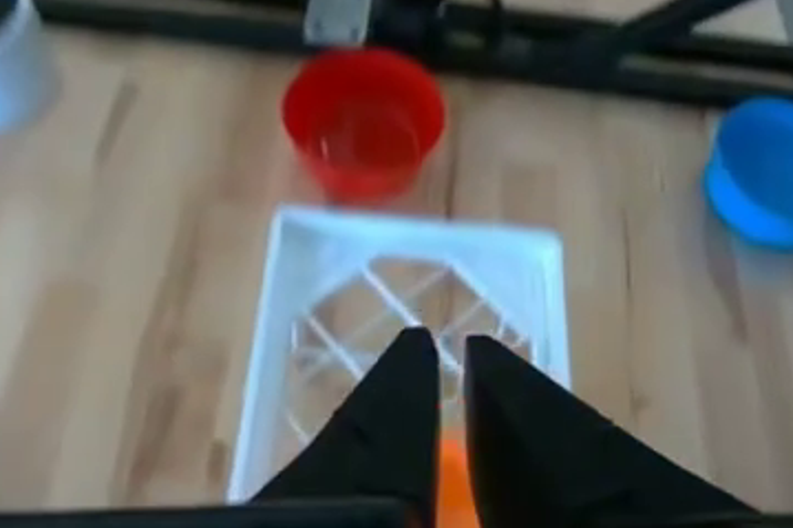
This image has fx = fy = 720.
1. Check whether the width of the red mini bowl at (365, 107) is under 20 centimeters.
yes
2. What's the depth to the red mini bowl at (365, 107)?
56.6 centimeters
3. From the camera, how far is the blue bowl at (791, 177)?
55.4 centimeters
